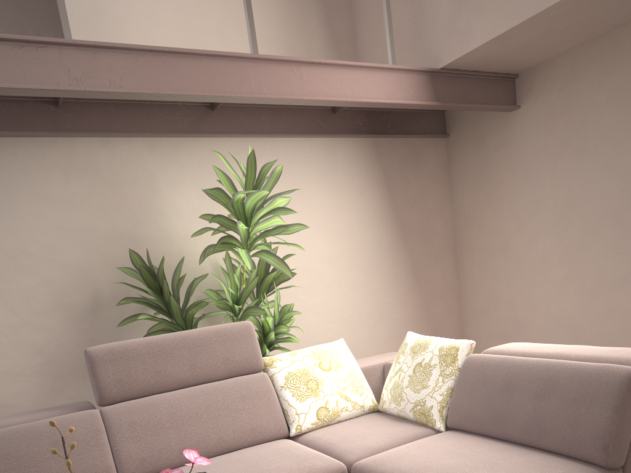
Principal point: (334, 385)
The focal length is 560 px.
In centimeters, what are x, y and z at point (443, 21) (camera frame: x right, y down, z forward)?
(64, -213, 326)

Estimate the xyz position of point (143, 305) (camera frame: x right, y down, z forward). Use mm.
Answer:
(-1031, -434, 3012)

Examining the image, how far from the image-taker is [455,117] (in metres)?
4.23

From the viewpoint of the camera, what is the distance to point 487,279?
4.31 meters

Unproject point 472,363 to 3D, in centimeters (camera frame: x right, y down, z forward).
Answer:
(60, -10, 243)

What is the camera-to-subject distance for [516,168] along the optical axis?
3859mm

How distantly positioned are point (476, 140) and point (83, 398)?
128 inches

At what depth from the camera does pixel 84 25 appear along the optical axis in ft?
10.2

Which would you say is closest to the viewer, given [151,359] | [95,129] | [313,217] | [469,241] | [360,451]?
[360,451]

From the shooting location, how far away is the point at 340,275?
4016mm

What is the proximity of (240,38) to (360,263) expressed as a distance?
1624 mm

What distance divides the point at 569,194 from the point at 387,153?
133 centimetres

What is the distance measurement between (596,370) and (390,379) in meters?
1.07

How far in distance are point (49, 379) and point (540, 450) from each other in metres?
2.60

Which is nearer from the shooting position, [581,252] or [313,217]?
[581,252]

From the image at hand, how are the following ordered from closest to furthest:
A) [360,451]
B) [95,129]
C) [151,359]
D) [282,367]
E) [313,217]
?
[360,451] → [151,359] → [282,367] → [95,129] → [313,217]

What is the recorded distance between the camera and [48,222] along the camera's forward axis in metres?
3.05

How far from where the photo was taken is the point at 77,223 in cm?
312

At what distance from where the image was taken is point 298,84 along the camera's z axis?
2.95 m

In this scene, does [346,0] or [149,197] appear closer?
[149,197]

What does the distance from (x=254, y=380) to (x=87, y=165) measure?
1.61 m

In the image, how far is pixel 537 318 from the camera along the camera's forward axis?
3.98 metres

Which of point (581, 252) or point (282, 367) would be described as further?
point (581, 252)
